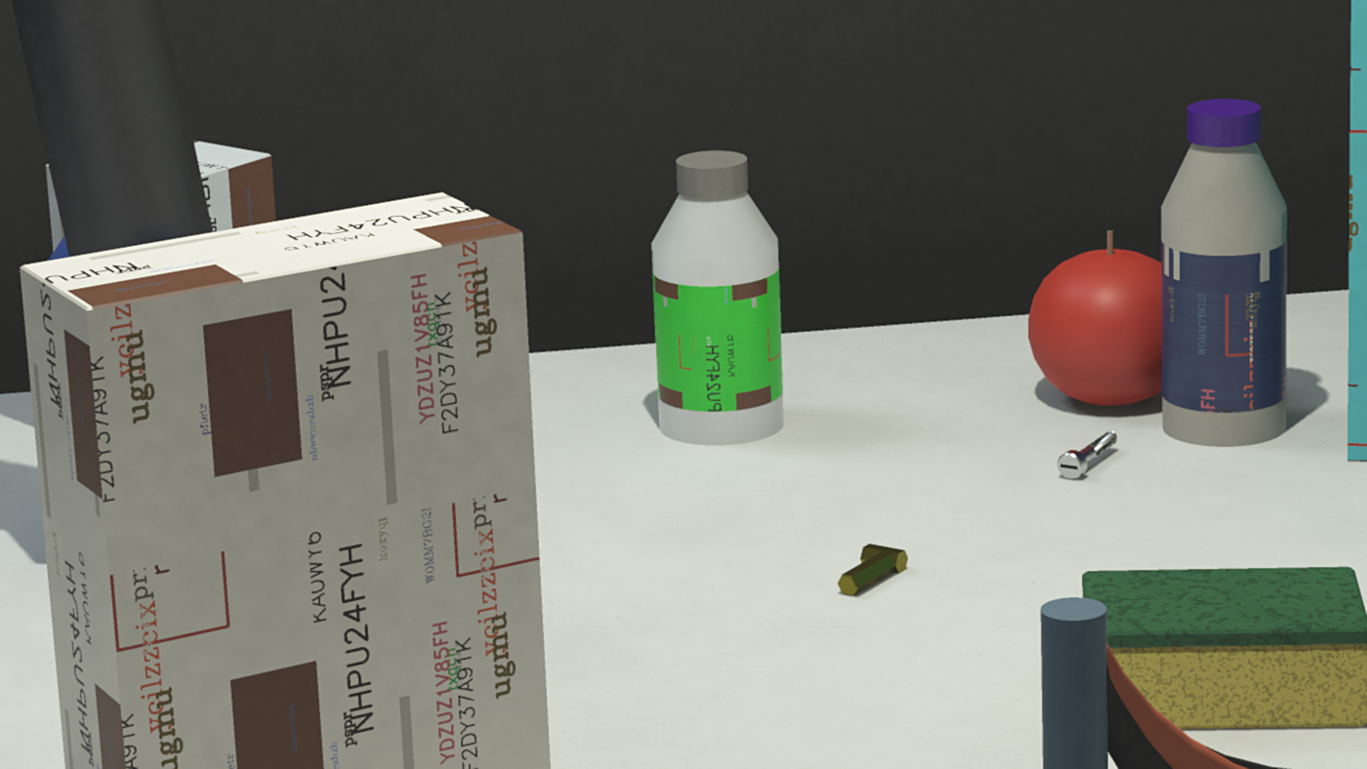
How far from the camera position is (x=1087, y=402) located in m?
1.802

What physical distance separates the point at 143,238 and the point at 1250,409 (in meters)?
0.466

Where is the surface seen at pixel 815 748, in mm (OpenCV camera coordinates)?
(46, 126, 1452)

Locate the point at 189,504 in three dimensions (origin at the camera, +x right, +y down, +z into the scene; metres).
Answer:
(-0.155, 0.038, 1.315)

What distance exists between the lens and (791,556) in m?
1.640

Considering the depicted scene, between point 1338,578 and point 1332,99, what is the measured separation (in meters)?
0.604

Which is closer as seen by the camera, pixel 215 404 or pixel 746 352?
pixel 215 404

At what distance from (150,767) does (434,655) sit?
0.334 feet

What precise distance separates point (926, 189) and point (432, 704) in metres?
0.716

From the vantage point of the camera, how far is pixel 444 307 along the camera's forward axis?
1.341 metres

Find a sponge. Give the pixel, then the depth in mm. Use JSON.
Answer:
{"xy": [1240, 643], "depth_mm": 1443}

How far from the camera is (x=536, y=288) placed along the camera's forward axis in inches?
79.57

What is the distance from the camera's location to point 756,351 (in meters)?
1.768

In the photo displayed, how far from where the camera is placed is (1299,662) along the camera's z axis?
144.4cm

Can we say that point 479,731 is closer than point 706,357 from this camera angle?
Yes

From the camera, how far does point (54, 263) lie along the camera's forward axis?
4.370ft

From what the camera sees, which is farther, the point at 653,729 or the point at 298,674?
the point at 653,729

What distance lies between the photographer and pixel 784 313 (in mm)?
2042
